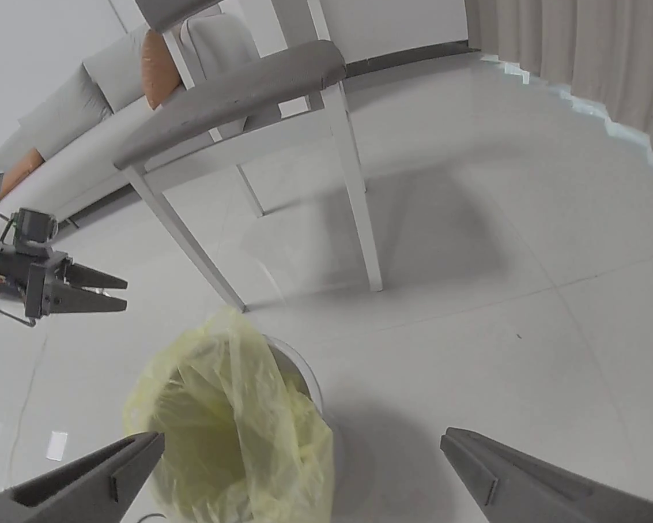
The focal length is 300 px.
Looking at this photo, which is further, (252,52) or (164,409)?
(252,52)

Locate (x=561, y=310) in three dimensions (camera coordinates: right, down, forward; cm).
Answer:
(45.5, 8.4, 49.0)

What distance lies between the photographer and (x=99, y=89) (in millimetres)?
1397

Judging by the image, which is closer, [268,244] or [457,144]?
[268,244]

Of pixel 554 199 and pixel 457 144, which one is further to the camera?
pixel 457 144

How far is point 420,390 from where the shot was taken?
1.549 feet

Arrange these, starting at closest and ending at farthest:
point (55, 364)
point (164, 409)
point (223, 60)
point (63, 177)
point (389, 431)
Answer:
1. point (164, 409)
2. point (389, 431)
3. point (55, 364)
4. point (223, 60)
5. point (63, 177)

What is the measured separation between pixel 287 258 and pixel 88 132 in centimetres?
164.5

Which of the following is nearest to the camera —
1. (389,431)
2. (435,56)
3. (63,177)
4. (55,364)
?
(389,431)

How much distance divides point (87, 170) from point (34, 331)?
0.827 metres

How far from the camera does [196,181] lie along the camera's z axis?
4.333 ft

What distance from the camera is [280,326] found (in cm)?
64.0

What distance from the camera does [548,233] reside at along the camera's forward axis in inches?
24.24

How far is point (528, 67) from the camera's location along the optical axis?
1.200m

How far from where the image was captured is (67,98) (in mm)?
1329

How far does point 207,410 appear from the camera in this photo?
332mm

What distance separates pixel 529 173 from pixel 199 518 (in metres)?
1.035

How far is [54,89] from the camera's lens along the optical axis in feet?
4.580

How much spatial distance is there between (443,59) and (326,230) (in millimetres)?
1722

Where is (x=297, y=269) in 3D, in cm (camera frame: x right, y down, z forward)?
(-7.2, 2.0, 74.5)

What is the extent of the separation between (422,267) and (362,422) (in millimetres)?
352

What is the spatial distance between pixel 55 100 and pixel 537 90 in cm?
269.4

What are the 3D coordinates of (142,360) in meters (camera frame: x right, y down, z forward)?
(-0.492, 0.259, 0.680)
